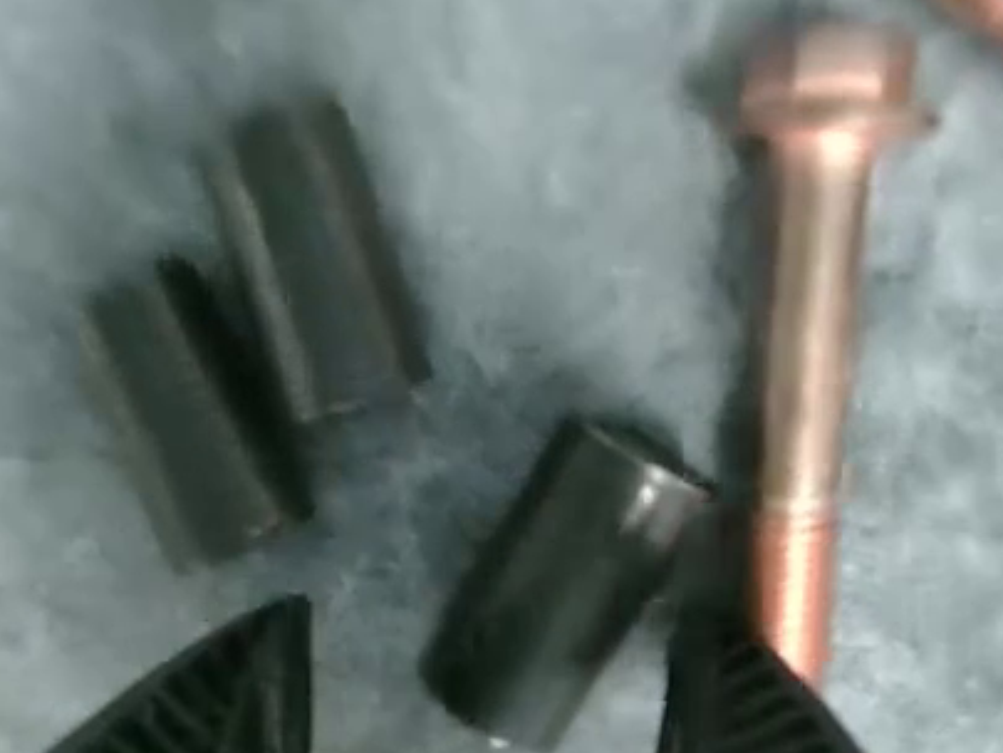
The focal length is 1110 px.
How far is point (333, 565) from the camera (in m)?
0.134
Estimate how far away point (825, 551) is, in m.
0.113
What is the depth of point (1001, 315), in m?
0.114
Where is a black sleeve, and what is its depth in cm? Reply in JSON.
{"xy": [565, 580], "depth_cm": 11.4}
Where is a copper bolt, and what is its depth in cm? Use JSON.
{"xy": [806, 325], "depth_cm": 11.0}
